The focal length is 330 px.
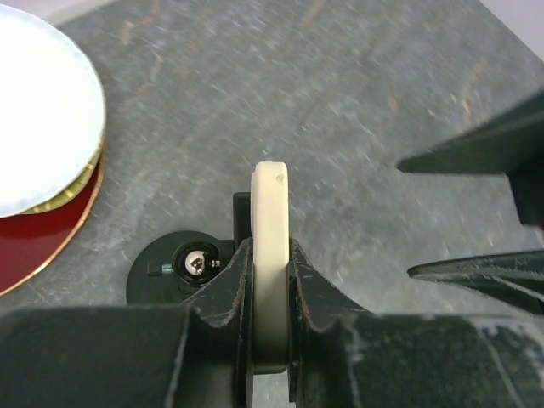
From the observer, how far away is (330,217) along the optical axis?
1.285ft

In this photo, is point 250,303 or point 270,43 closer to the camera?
point 250,303

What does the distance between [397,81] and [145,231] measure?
38.4cm

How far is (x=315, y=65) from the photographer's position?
0.450 metres

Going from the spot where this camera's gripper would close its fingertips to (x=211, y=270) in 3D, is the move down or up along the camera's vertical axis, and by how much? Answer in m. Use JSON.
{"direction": "down", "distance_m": 0.048}

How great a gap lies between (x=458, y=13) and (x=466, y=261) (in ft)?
1.701

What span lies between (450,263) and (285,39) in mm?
389

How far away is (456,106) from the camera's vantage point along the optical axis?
0.467 metres

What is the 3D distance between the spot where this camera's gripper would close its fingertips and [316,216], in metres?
0.245

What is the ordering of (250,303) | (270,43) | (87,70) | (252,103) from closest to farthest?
1. (250,303)
2. (87,70)
3. (252,103)
4. (270,43)

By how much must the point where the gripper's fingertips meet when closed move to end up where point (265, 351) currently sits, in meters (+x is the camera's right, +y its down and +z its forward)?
(-0.002, 0.026, -0.047)

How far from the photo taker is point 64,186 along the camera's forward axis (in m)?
0.308

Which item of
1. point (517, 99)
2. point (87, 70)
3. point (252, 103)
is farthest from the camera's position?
point (517, 99)

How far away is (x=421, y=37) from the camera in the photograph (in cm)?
49.4

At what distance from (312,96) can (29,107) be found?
0.317 m

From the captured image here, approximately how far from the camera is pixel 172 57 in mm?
420

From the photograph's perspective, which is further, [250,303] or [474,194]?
[474,194]

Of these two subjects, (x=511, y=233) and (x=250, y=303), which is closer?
(x=250, y=303)

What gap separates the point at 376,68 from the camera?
46.4cm

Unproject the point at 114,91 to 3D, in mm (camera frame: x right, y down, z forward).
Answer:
(-194, -136, 395)

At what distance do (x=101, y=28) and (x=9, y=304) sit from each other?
33.6 cm

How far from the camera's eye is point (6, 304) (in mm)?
317

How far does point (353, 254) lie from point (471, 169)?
188mm

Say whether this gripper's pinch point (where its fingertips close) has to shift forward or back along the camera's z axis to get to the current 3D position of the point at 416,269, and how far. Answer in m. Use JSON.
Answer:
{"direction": "forward", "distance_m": 0.036}

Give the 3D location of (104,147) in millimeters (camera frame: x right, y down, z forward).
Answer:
(-191, -64, 367)

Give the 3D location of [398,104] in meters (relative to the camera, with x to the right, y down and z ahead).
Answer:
(0.165, -0.138, 0.453)

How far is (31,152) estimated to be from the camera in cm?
32.5
